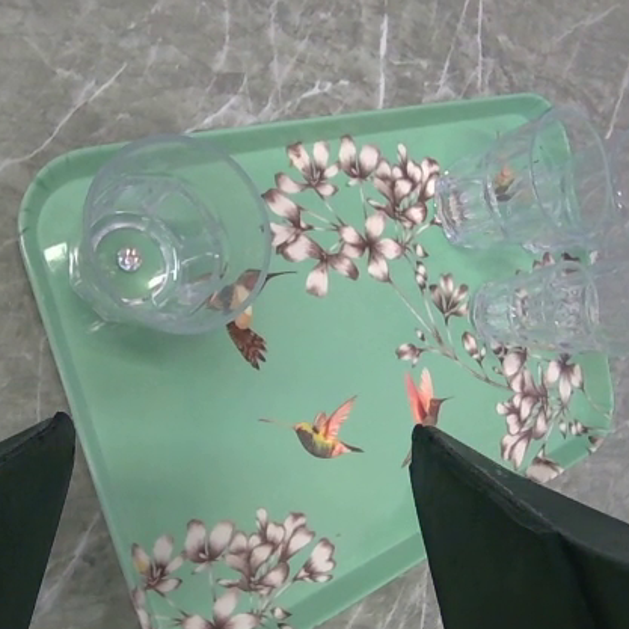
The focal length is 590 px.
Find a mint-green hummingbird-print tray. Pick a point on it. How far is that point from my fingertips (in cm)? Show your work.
Where the fingertips would meet: pixel (239, 436), depth ≈ 14.9 cm
Mint-green hummingbird-print tray: pixel (254, 527), depth ≈ 36.6 cm
Ahead = object depth − fingertip depth = 36.6 − 14.9 = 21.7 cm
Right of the fingertips ≈ 0.0 cm
Down from the fingertips ≈ 8.2 cm
Total distance = √(ahead² + right² + down²) = √(21.7² + 0.0² + 8.2²) = 23.2 cm
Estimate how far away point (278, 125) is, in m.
0.356
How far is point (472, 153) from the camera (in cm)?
45.8
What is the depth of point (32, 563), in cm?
12.5
